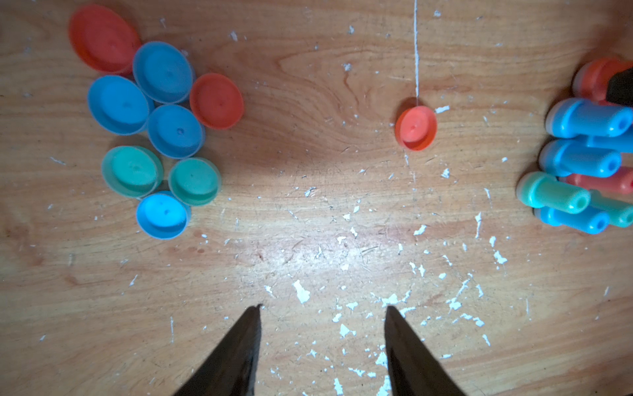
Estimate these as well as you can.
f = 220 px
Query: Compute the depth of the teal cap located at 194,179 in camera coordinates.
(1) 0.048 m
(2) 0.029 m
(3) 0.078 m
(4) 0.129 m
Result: 4
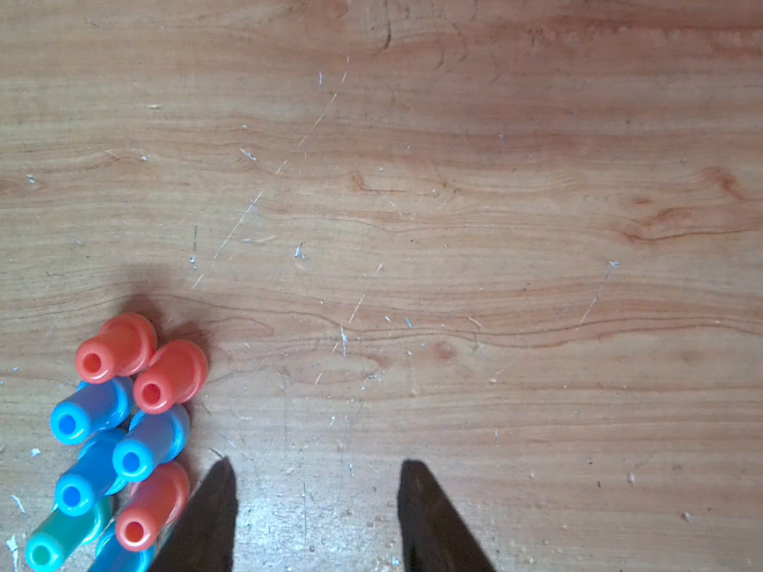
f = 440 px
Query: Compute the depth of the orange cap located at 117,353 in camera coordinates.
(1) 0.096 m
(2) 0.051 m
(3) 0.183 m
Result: 3
